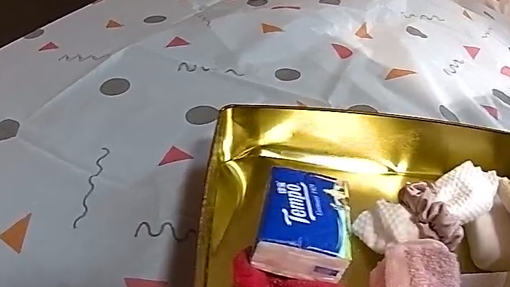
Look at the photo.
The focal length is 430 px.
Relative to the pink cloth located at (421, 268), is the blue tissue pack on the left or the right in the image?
left
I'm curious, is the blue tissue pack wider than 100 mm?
no
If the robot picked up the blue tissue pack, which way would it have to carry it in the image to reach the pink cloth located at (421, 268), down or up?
down
